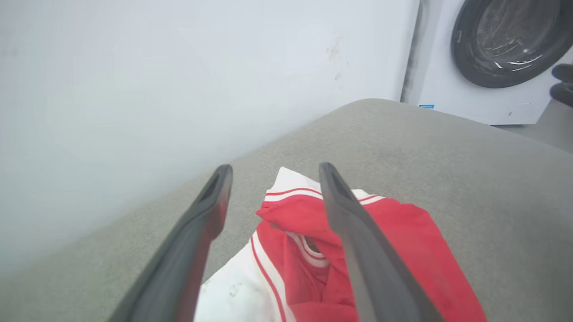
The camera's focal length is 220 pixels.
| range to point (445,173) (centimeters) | 35 |
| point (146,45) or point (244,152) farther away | point (244,152) |
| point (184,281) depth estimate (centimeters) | 6 |
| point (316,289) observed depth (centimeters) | 20 |
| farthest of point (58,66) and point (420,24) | point (420,24) |
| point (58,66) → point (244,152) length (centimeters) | 42 |
